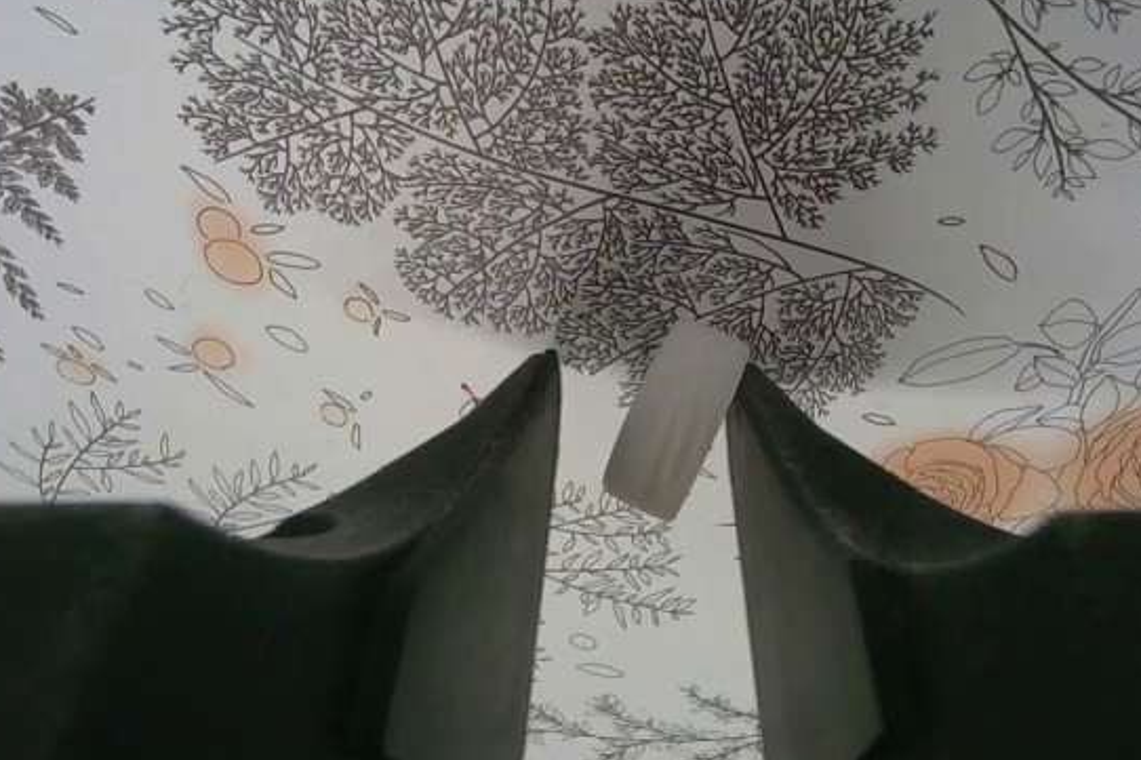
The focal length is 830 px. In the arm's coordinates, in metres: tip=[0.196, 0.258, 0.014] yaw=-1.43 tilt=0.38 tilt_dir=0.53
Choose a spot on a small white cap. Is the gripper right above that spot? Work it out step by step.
Small white cap: pixel (674, 417)
Where the gripper would land: (640, 376)
Error right in the image ≈ 0.008 m
Error up in the image ≈ 0.005 m, ignoring height (the point only appears below the landing spot because of the viewpoint)
Image right, in the arm's axes = (cos(yaw), sin(yaw)) = (cos(-1.43), sin(-1.43)) = (0.140, -0.990)
Image up, in the arm's axes = (-sin(yaw), cos(yaw)) = (0.990, 0.140)
Move = error right * image right + error up * image up = 0.008 * (0.140, -0.990) + 0.005 * (0.990, 0.140) = (0.006, -0.007) m
New position = tip + move = (0.196, 0.258) + (0.006, -0.007) = (0.202, 0.251) m
Distance to move = sqrt(0.006^2 + (-0.007)^2) = 0.009 m
Lined up (within 0.02 m)? 0.009 < 0.02, so yes
